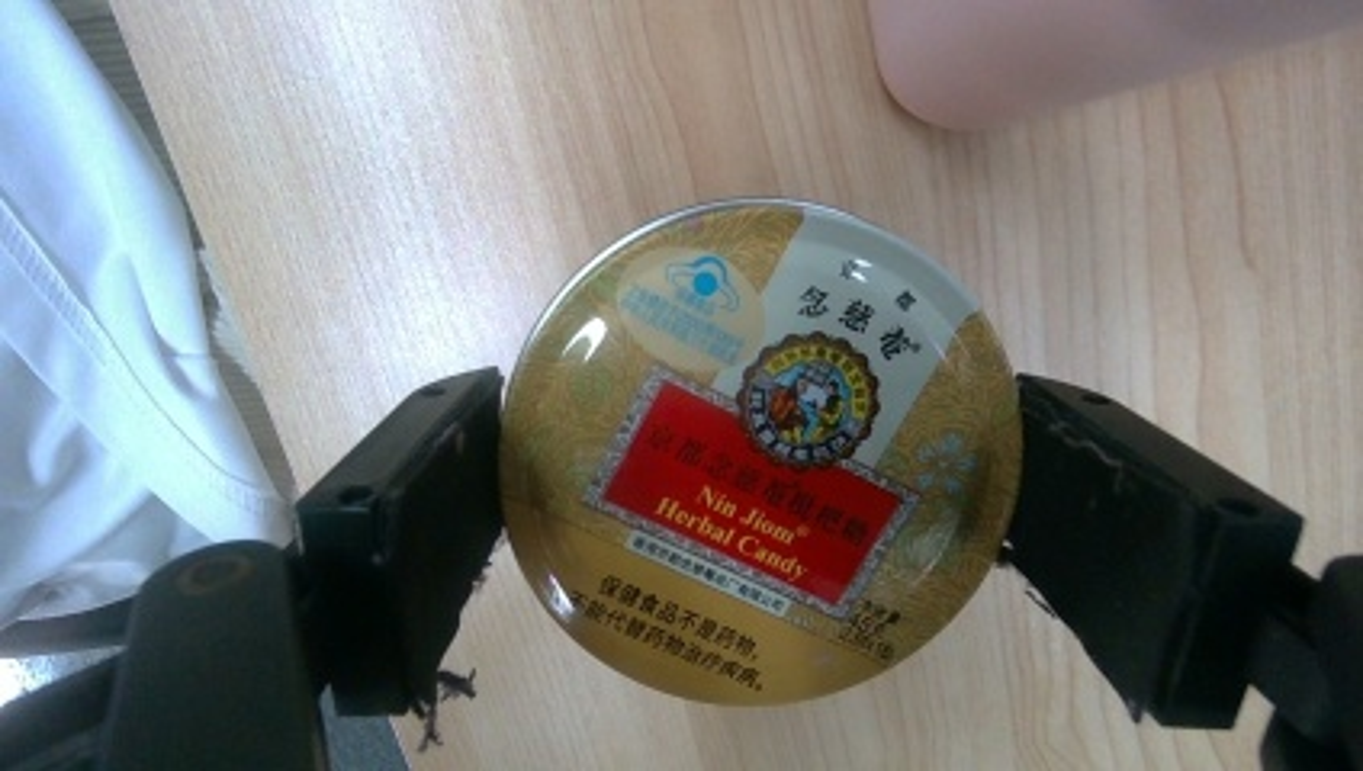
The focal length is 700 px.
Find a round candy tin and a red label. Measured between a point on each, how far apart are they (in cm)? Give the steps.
Round candy tin: pixel (763, 425), depth: about 8.3 cm
Red label: pixel (792, 522), depth: about 8.6 cm
Gap in the image plane: about 1.3 cm
Depth gap = 8.6 - 8.3 = 0.3 cm
Total distance = sqrt(gap in the image plane^2 + depth gap^2) = sqrt(1.3^2 + 0.3^2) = 1.3 cm
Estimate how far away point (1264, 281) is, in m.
0.185
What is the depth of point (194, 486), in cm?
22.1
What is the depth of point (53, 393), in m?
0.213
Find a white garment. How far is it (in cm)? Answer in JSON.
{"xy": [133, 483], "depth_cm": 22.7}
